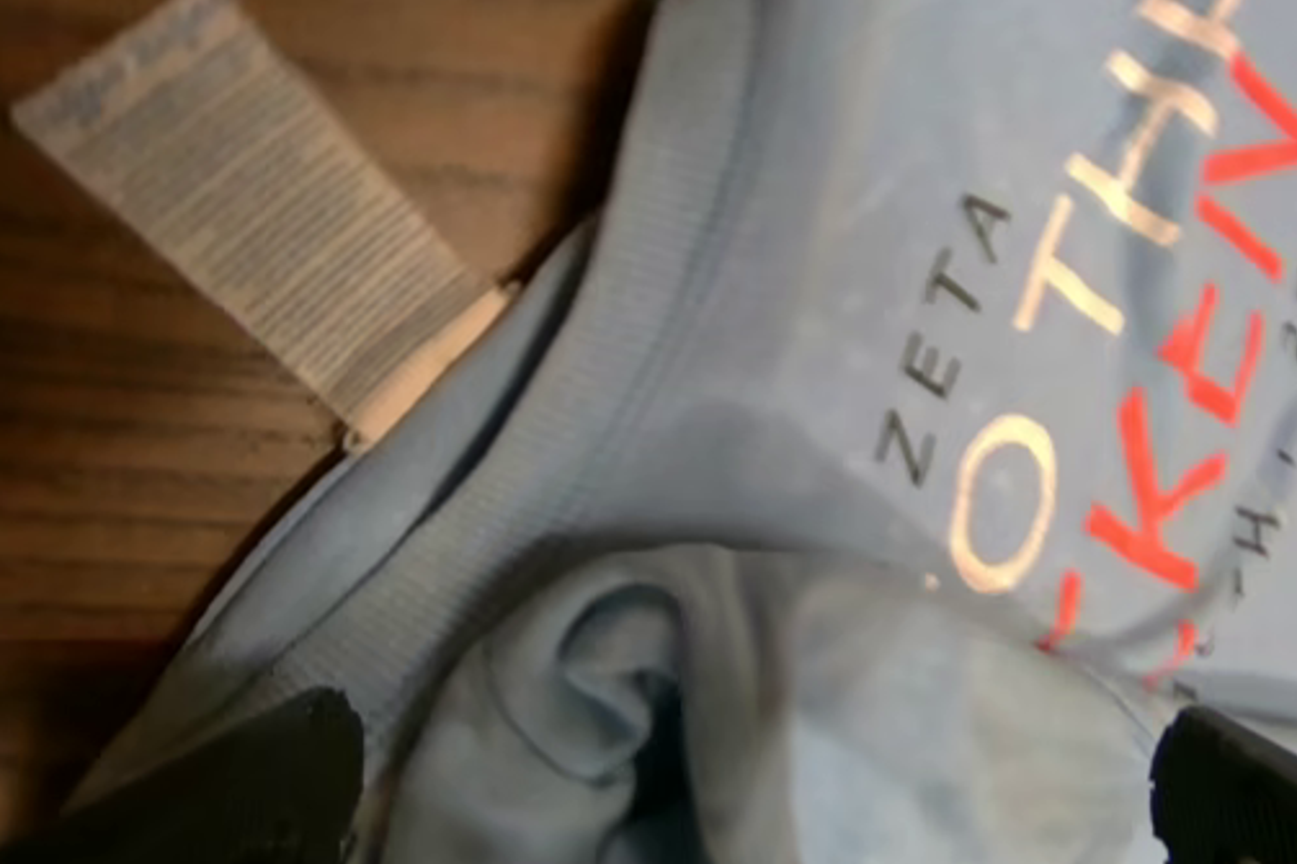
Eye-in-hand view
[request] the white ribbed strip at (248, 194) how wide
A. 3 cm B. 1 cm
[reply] A. 3 cm
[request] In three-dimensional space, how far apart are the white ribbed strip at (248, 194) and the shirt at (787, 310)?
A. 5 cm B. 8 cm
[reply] B. 8 cm
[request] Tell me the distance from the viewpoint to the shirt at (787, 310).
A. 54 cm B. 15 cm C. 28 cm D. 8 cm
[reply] B. 15 cm
